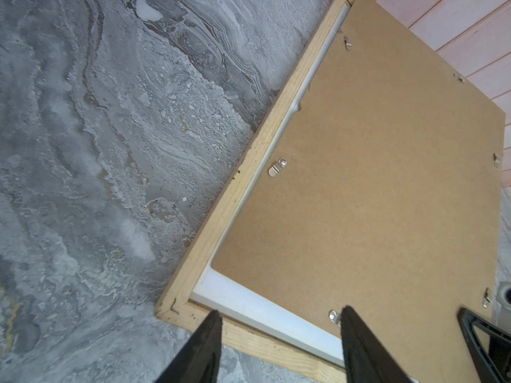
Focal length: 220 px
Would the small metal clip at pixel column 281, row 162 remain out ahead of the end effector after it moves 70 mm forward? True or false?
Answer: true
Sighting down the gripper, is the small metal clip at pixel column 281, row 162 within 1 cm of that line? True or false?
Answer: false
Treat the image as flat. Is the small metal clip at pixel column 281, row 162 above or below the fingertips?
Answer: above
